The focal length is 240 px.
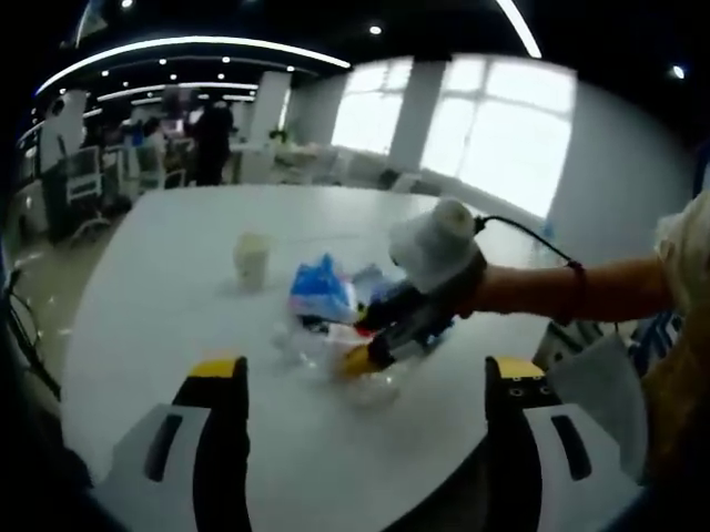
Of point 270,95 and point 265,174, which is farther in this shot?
point 270,95

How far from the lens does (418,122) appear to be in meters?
2.744

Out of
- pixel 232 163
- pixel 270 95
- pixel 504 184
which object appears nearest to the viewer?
pixel 504 184

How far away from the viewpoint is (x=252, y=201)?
0.788 metres

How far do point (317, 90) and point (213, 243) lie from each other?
5539mm

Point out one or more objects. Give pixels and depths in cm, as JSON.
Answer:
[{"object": "tissue pack", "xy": [321, 287], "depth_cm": 35.6}, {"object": "cup", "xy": [251, 262], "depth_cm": 35.0}]

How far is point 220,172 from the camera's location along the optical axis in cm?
209.0

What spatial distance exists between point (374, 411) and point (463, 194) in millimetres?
2670

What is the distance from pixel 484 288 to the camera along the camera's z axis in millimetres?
185

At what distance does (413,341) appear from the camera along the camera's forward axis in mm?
199

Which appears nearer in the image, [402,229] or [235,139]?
[402,229]

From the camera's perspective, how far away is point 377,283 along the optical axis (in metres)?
0.476

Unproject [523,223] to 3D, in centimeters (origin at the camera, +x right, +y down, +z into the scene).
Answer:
(159.9, -36.8, 197.4)

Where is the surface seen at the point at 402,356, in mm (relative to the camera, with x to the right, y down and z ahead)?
(35, 91, 208)

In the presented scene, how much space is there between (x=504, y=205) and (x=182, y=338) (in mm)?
2623

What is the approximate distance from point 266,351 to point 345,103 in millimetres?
4738

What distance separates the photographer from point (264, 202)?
2.620 ft

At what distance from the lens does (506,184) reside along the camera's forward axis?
2.053 metres
